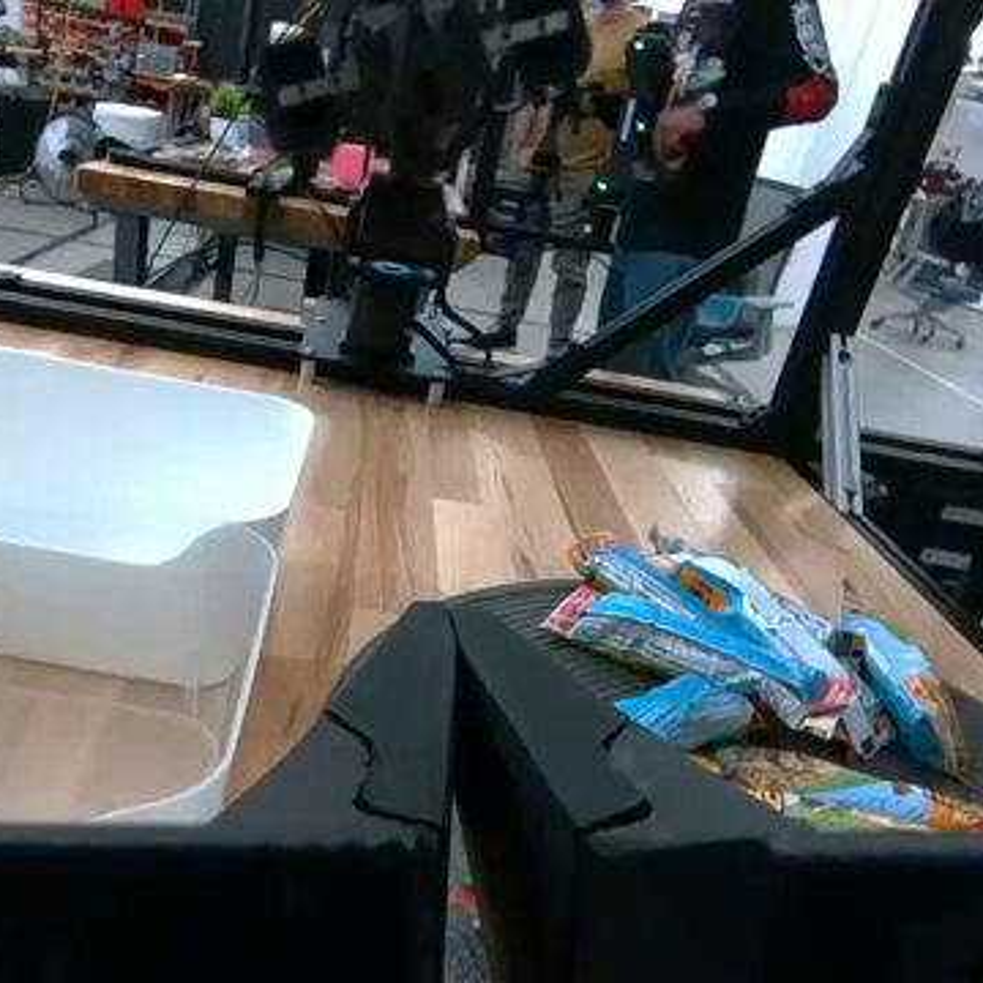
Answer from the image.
If the robot shifts sideways to the camera's left, does it go away from or toward the white bin @ [42, 495]?
a: away from b: toward
b
A person stands in front of the camera, facing it. Which of their hands, right or left, is nearer to the blue wrapper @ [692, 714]?
a: left b: right
a
